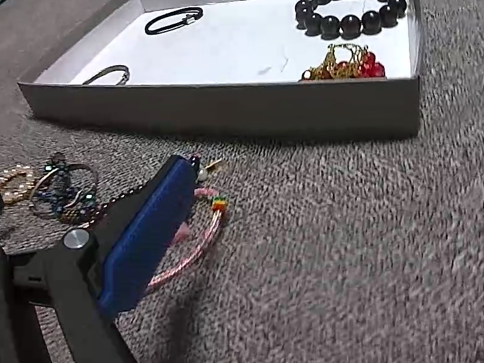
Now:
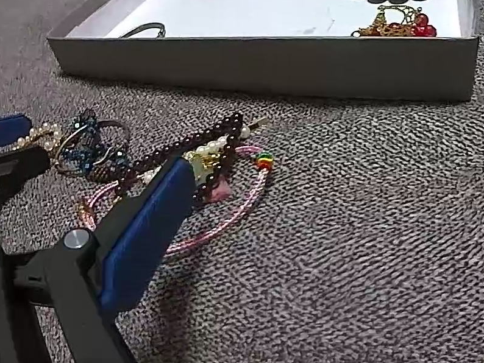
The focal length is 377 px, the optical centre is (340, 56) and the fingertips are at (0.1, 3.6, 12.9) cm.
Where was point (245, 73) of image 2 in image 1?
[202, 117]
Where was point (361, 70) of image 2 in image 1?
[311, 111]
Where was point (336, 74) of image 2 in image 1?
[287, 115]
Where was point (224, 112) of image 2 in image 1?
[184, 155]
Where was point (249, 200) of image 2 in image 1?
[205, 241]
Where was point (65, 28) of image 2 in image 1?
[34, 72]
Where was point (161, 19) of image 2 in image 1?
[125, 61]
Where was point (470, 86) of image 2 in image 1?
[416, 121]
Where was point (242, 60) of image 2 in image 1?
[197, 106]
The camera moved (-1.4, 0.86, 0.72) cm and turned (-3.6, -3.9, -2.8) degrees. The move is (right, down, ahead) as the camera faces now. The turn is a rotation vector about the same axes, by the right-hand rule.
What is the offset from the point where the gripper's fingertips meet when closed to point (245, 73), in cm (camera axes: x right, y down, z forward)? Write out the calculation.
Same point in image 1: (202, 117)
Lens distortion: too large to triangulate
Estimated depth ≈ 18.8 cm
Right of the camera = (x - centre x) · depth / focal length = (245 - 340) · 18.8 / 377 = -4.7 cm
Down from the camera = (y - centre y) · depth / focal length = (73 - 56) · 18.8 / 377 = 0.8 cm
From the fingertips = (right, down, depth) - fingertips = (-4.7, 0.8, 18.8) - (0.1, 3.6, 12.9) = (-4.8, -2.8, 5.9) cm
Would closing now pinch that exact spot? no
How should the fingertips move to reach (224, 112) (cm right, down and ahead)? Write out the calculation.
Same point in image 1: (184, 155)
Lens distortion: too large to triangulate
Estimated depth ≈ 18.7 cm
Right of the camera ≈ -6.0 cm
Down from the camera ≈ 2.9 cm
From the fingertips = (right, down, depth) - fingertips = (-6.0, 2.9, 18.7) - (0.1, 3.6, 12.9) = (-6.1, -0.7, 5.8) cm
Would closing now pinch that exact spot? no
